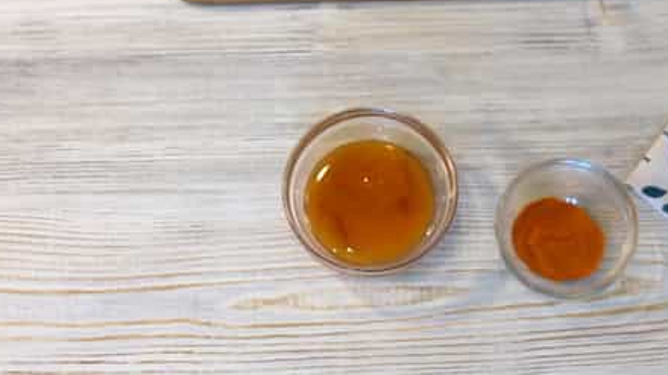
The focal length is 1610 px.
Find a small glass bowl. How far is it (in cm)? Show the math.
Location: (369, 132)
Opposite edges: (283, 179), (456, 176)
Size in the image = sqrt((456 - 283)**2 + (179 - 176)**2) = 173 px
True size ~ 8.9 cm
Distance from the camera = focal length * true size / size in the image = 1610 * 8.9 / 173 = 82.8 cm
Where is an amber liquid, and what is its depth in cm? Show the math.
Location: (369, 202)
Opposite edges: (305, 210), (433, 195)
Size in the image = sqrt((433 - 305)**2 + (210 - 195)**2) = 129 px
True size ~ 6.6 cm
Distance from the camera = focal length * true size / size in the image = 1610 * 6.6 / 129 = 82.4 cm
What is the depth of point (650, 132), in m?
0.86
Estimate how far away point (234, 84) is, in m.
0.85
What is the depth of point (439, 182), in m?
0.83
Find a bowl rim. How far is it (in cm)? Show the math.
Location: (403, 122)
Opposite edges: (283, 185), (459, 192)
Size in the image = sqrt((459 - 283)**2 + (192 - 185)**2) = 176 px
True size ~ 9.0 cm
Distance from the camera = focal length * true size / size in the image = 1610 * 9.0 / 176 = 82.3 cm
